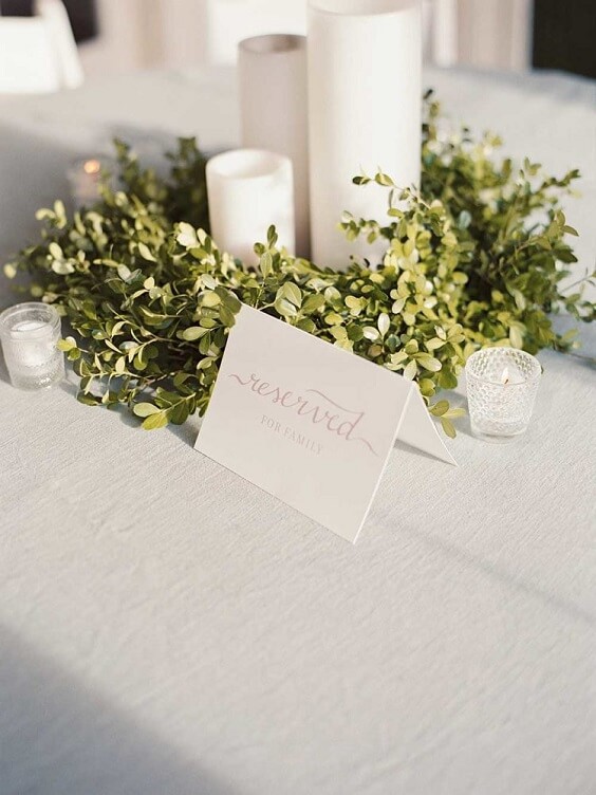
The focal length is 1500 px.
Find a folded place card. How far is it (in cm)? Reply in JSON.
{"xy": [310, 420], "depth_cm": 118.9}
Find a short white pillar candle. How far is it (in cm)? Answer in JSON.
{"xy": [250, 201], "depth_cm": 134.0}
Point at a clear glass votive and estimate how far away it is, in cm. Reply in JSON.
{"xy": [501, 392], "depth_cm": 121.8}
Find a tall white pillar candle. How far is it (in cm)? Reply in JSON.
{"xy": [278, 110], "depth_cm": 143.5}
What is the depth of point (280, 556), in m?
1.143
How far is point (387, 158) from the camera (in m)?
1.354
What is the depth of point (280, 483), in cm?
120.2
